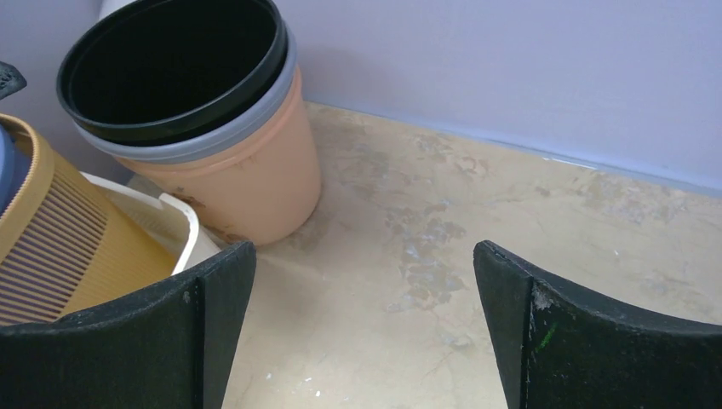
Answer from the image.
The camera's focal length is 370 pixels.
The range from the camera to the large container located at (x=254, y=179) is 423 mm.
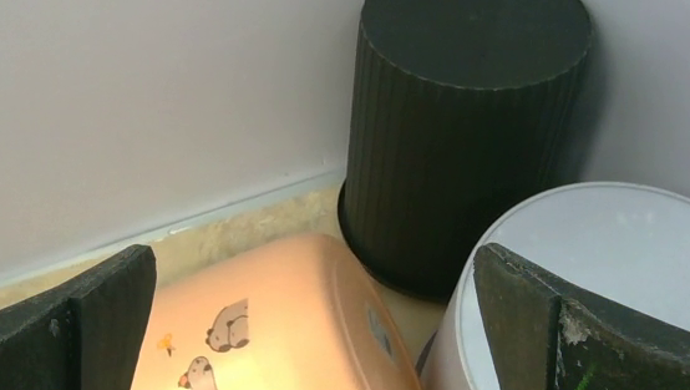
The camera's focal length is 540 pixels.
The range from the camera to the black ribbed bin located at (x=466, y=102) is 396 mm.
